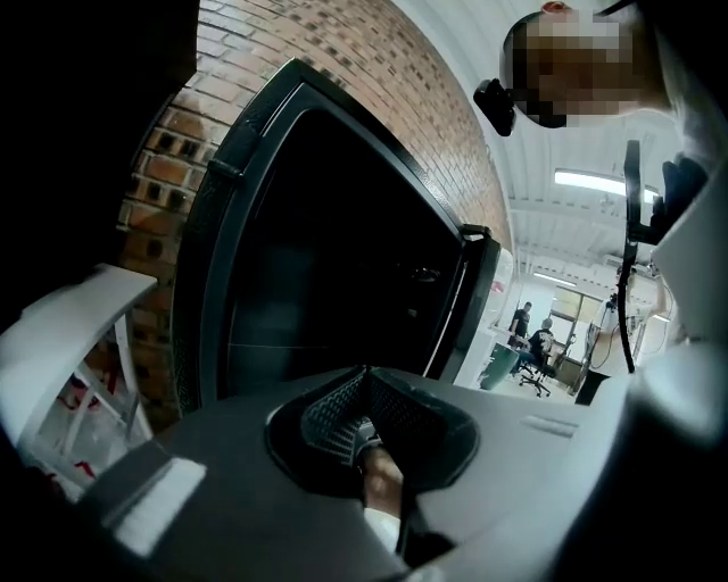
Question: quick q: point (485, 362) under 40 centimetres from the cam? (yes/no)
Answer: no

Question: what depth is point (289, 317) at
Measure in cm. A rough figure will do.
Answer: 41 centimetres

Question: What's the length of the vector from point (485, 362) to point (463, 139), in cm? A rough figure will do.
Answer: 134 centimetres

